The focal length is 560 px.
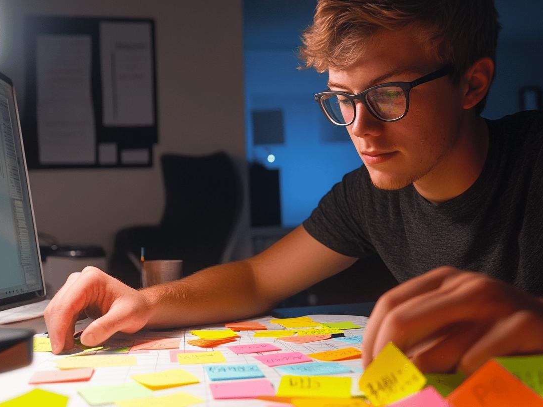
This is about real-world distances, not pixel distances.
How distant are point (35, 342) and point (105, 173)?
73.2 inches

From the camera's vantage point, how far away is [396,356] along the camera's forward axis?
0.49 m

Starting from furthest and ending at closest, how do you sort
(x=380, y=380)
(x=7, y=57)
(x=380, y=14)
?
1. (x=7, y=57)
2. (x=380, y=14)
3. (x=380, y=380)

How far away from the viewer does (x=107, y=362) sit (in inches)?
29.4

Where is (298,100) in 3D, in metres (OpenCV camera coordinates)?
(0.28, -1.06, 5.76)

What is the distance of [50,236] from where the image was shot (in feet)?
8.66

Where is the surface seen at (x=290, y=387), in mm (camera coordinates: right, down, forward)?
(19, 186, 570)

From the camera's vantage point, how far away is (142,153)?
2.70m

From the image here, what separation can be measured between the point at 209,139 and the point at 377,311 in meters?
2.30

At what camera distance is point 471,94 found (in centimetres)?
111

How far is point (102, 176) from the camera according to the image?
2.68 m

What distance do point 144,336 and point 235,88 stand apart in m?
1.95

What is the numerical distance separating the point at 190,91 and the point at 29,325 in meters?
1.84

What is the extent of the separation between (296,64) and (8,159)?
5124 mm

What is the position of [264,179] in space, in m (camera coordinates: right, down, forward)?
(-0.06, -0.19, 4.48)

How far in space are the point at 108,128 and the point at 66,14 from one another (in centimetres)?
55

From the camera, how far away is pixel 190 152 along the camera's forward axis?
2728 mm

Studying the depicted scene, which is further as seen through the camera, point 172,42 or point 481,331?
point 172,42

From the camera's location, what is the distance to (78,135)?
8.74 ft

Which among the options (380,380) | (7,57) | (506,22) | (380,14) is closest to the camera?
(380,380)

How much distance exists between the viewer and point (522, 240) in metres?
1.02

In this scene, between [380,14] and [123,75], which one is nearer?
[380,14]

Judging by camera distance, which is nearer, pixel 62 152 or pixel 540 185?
pixel 540 185
